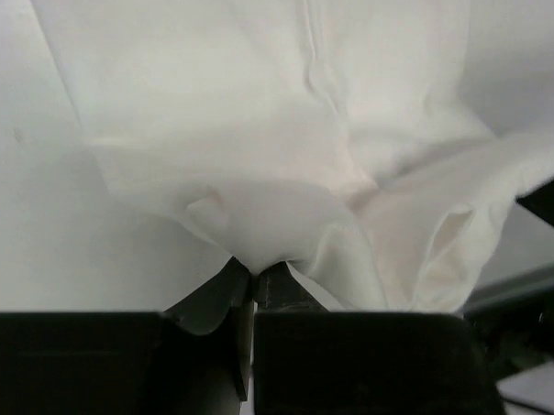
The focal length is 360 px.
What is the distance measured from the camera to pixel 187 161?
0.695ft

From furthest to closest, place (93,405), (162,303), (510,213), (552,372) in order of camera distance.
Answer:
(552,372) > (510,213) > (162,303) > (93,405)

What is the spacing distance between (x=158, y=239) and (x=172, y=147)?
59mm

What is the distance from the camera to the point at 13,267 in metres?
0.206

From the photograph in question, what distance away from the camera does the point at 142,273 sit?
0.229m

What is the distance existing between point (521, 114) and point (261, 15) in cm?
21.5

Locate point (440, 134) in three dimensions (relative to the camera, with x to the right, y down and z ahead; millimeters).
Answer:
(116, -52, 257)

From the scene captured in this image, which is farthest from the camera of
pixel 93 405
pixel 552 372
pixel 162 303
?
pixel 552 372

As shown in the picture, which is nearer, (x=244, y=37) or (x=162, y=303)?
(x=244, y=37)

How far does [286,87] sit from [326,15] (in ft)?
0.152

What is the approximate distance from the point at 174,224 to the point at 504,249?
0.289 meters

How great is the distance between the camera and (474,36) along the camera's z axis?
0.242 m

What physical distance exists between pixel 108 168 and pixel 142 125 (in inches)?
1.22

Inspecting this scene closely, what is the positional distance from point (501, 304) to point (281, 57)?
0.312 metres

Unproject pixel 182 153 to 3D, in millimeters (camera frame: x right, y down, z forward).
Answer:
(-55, -32, 210)

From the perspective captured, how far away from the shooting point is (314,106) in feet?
0.734

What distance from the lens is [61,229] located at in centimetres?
20.7

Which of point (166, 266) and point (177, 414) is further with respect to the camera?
point (166, 266)

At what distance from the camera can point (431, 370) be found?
0.101 feet

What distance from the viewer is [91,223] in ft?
0.688

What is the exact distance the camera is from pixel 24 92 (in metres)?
0.179

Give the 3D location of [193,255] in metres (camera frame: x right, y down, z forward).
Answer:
(-0.055, 0.031, 0.235)

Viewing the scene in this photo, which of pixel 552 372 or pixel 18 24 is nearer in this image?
pixel 18 24
